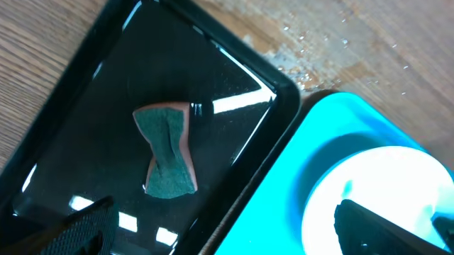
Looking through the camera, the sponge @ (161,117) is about 20.9 cm away.
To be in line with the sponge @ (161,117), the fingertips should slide 6.0 cm to the left.
